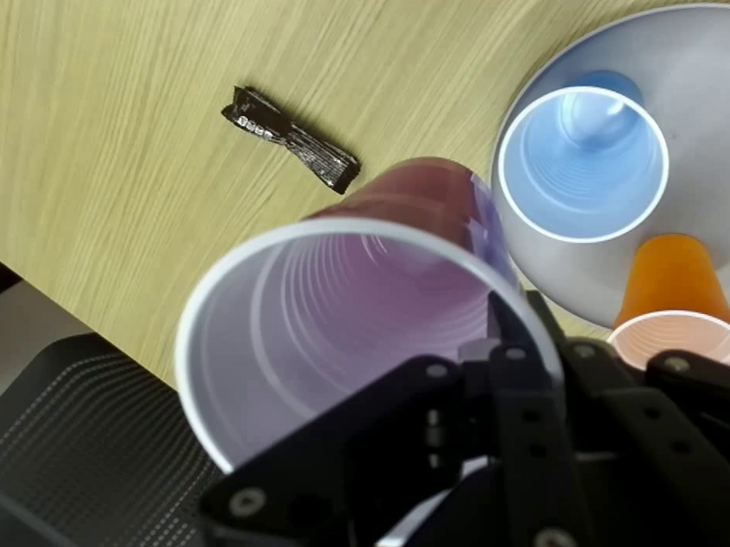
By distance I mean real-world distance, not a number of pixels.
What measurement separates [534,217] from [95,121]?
19.17 inches

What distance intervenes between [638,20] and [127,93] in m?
0.466

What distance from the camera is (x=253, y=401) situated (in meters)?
0.169

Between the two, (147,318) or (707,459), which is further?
(147,318)

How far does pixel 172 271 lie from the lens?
0.702 m

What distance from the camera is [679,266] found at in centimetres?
38.2

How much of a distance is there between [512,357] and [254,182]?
1.600 feet

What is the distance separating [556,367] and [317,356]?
94 millimetres

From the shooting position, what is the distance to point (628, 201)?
13.02 inches

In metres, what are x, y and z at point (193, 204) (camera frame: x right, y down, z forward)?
(-0.182, -0.074, 0.625)

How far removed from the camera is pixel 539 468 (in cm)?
8.2

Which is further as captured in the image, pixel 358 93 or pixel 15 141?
pixel 15 141

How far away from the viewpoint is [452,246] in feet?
0.394

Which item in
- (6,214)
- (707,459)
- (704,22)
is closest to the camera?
(707,459)

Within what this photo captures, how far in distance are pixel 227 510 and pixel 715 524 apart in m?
0.067

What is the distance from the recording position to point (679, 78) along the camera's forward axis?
0.367m

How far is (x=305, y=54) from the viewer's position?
477mm

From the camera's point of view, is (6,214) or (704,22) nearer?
(704,22)

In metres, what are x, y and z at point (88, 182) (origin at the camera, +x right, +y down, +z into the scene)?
(-0.312, -0.104, 0.673)

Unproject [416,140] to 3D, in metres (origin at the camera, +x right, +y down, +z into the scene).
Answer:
(0.044, -0.113, 0.477)

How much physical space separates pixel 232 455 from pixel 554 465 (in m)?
0.098

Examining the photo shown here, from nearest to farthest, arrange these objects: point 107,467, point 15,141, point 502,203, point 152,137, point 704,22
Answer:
point 704,22
point 502,203
point 152,137
point 15,141
point 107,467

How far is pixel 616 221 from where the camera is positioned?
32.7 cm
